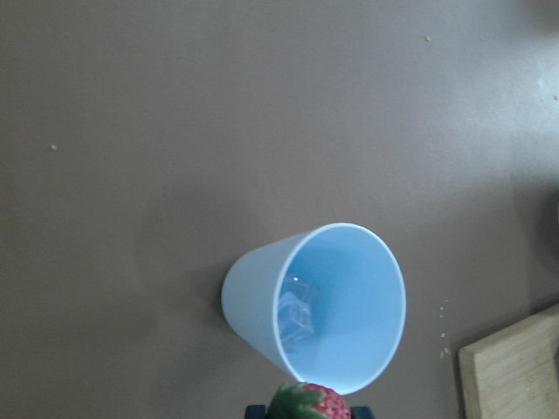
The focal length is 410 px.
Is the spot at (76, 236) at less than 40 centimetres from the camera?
Yes.

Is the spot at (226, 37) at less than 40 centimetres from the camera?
Yes.

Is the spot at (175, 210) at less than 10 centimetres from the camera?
No.

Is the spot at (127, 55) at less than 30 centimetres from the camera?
Yes.

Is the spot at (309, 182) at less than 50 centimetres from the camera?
Yes.

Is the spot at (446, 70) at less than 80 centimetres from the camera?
Yes.

